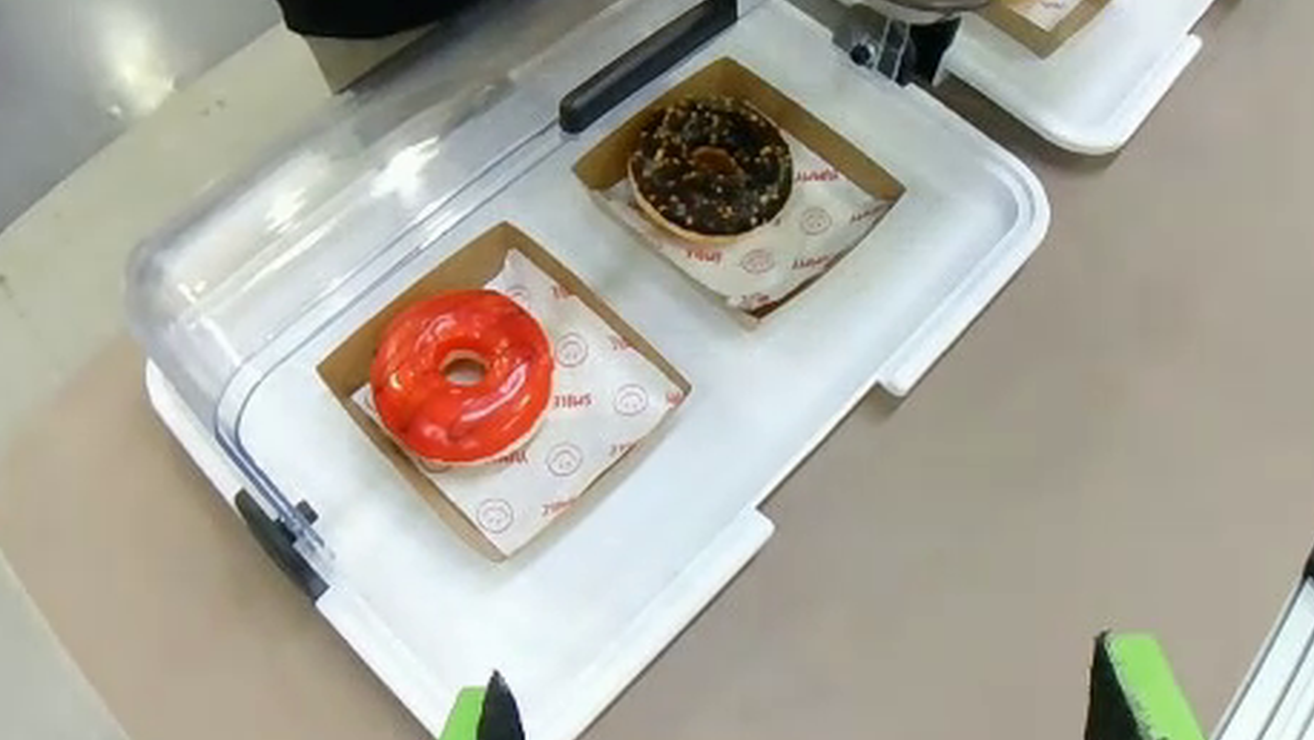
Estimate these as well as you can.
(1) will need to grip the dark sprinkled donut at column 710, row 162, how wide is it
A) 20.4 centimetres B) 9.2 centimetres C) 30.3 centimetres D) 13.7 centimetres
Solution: B)
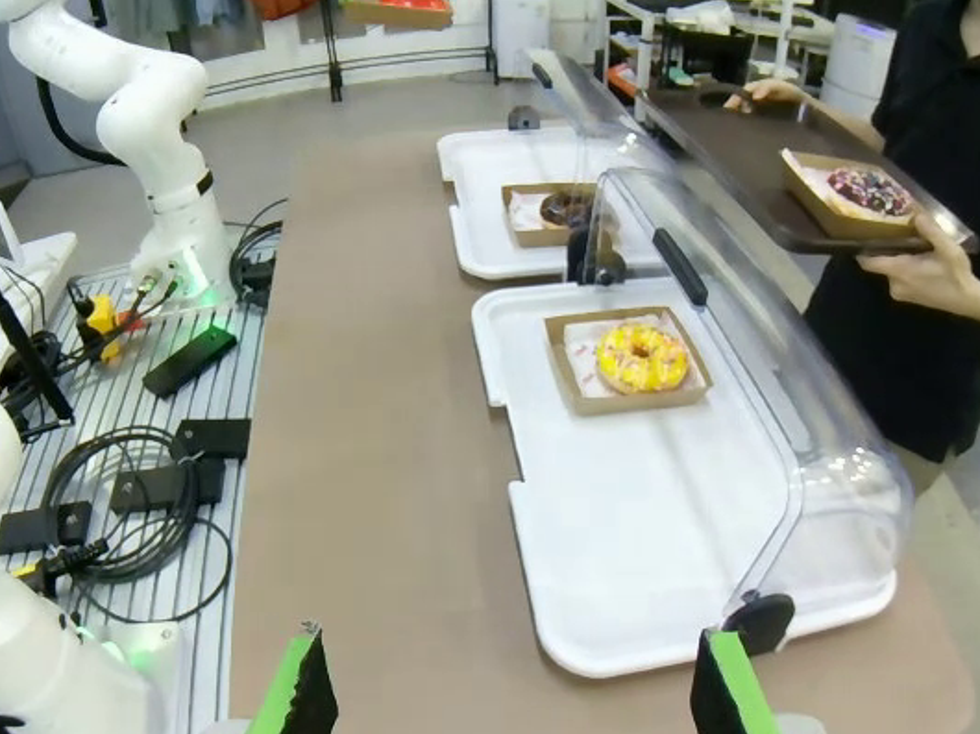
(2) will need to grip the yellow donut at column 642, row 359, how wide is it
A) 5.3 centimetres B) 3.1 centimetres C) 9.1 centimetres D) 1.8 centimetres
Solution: C)
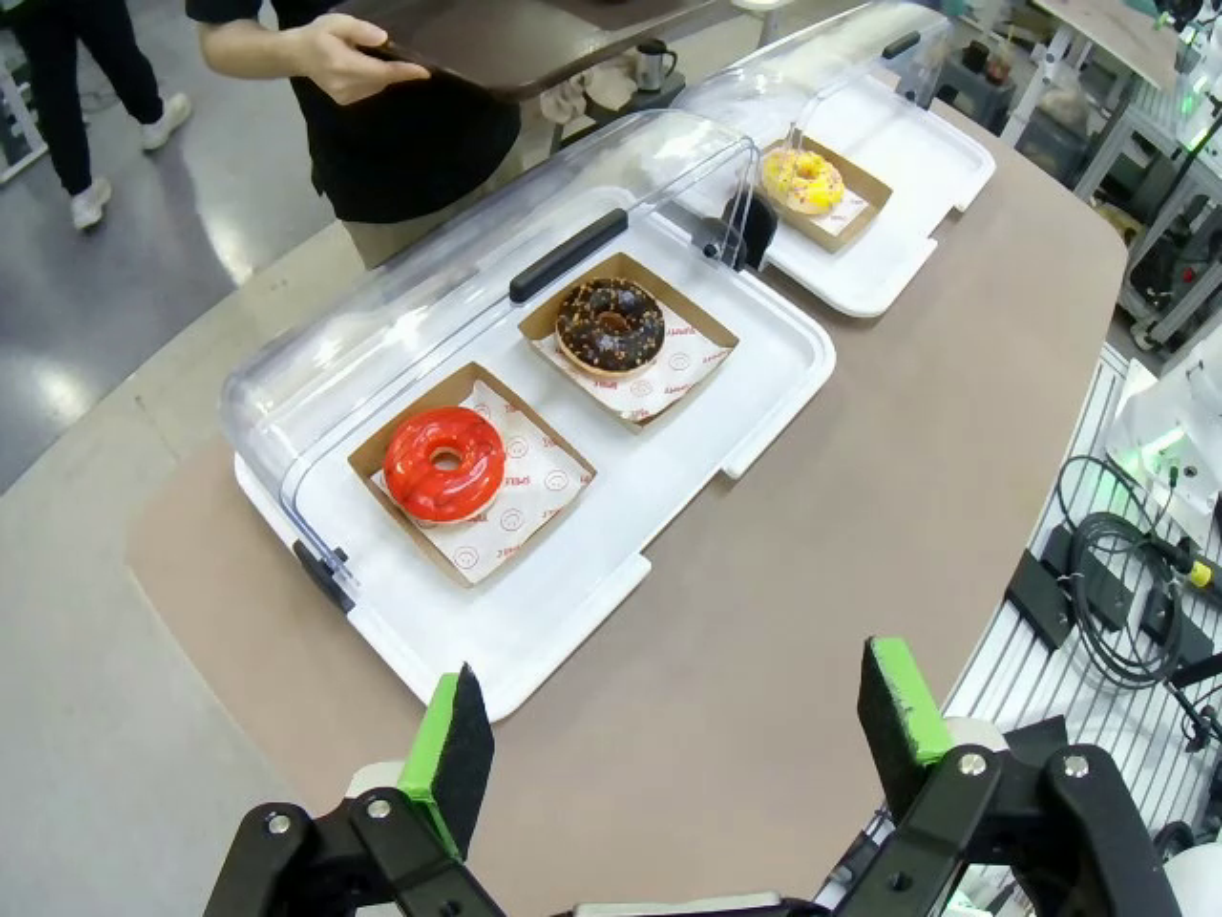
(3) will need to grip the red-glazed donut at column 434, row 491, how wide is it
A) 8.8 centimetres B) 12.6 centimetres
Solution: A)
